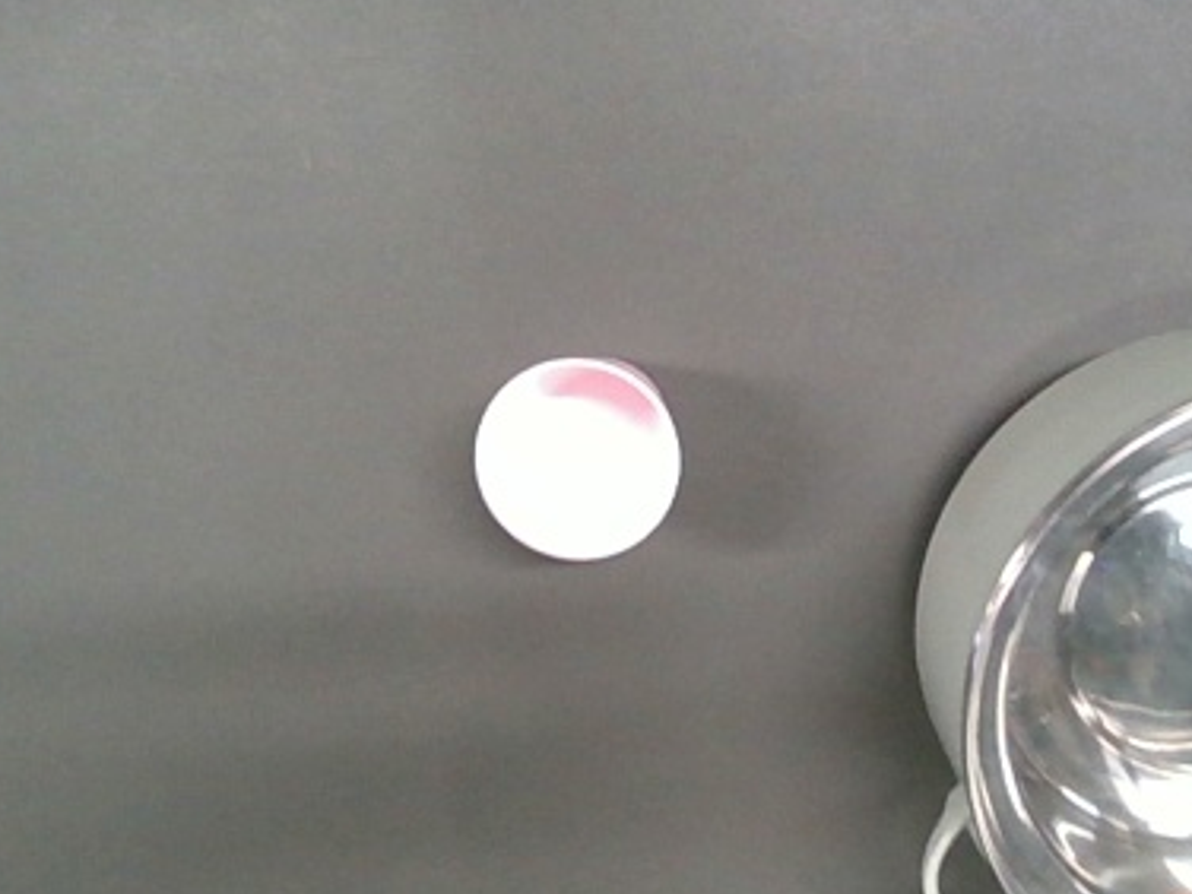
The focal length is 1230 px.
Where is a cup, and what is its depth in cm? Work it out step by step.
Position in the image: (578, 458)
Edge pixels: (473, 461), (680, 461)
Size in pixels = 680 - 473 = 207 px
Actual size: about 7.8 cm
Depth = focal length * actual size / size in pixels = 1230 * 7.8 / 207 = 46.3 cm
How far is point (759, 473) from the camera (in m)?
0.545
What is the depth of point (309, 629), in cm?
56.7
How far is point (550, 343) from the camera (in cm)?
53.2
